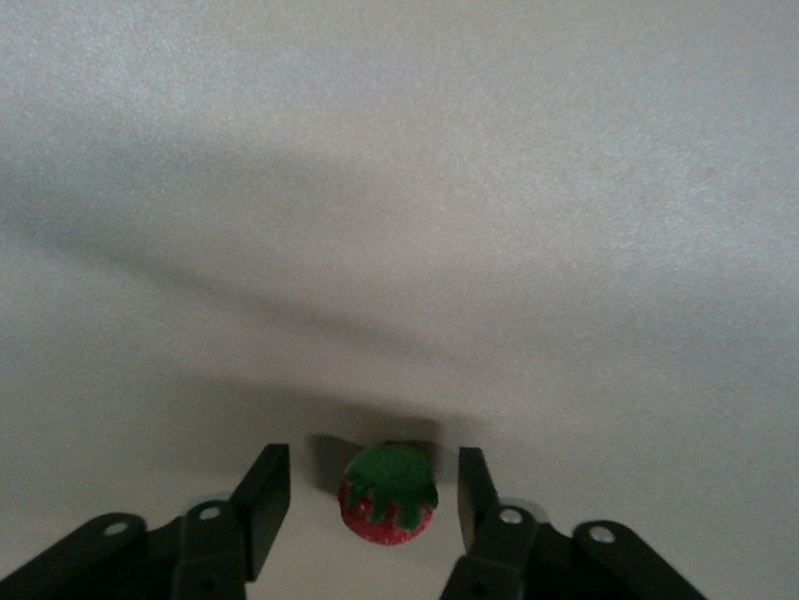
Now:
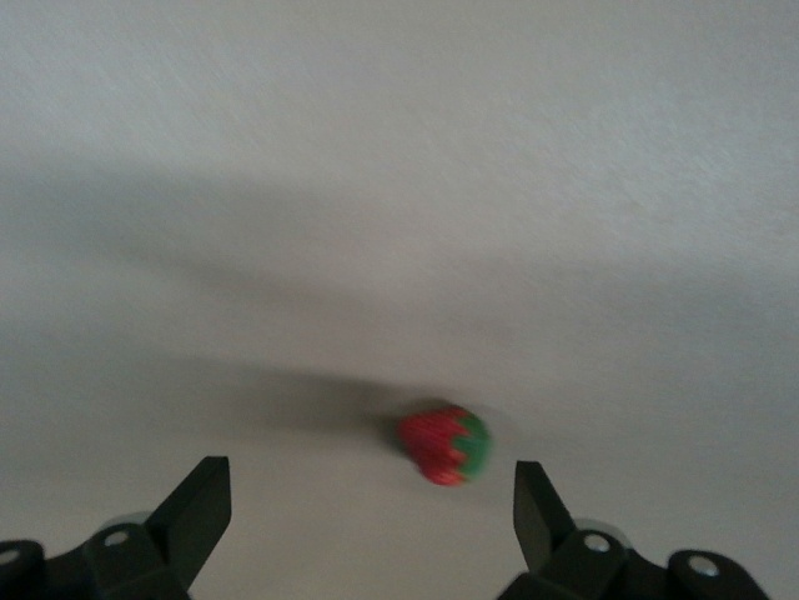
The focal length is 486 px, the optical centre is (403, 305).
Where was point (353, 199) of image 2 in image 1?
[348, 127]
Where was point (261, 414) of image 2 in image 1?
[206, 399]
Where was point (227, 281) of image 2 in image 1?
[174, 222]
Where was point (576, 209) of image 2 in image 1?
[634, 169]
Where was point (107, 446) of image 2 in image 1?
[1, 425]
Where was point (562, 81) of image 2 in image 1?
out of view
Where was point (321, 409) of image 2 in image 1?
[283, 399]
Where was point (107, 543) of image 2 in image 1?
on the gripper
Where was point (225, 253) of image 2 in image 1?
[173, 184]
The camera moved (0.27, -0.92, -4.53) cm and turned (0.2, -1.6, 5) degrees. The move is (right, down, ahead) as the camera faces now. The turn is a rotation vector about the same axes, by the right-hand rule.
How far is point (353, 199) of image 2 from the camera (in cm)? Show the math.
Match in image 1: (348, 127)
Lens distortion: small
Corrected for the turn = (348, 127) rotated by (-0.2, 1.6, -5) degrees = (347, 134)
Parallax in y = 134 − 199 = -65 px
Pixels from centre = 134 − 305 = -171 px
Depth = (focal length × move down − pixels from centre × move ahead) / parallax = (486 × (-0.92) − (-171) × (-4.53)) / (-65) = (-447.12 − 774.63) / (-65) = -1221.75 / (-65) = 18.8 cm
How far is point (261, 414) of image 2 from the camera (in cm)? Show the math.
Match in image 1: (206, 399)
Lens distortion: small
Corrected for the turn = (206, 399) rotated by (-0.2, 1.6, -5) degrees = (230, 416)
Parallax in x = 230 − 261 = -31 px
Pixels from centre = 230 − 403 = -173 px
Depth = (focal length × move right − pixels from centre × move ahead) / parallax = (486 × 0.27 − (-173) × (-4.53)) / (-31) = (131.22 − 783.69) / (-31) = -652.47 / (-31) = 21.0 cm
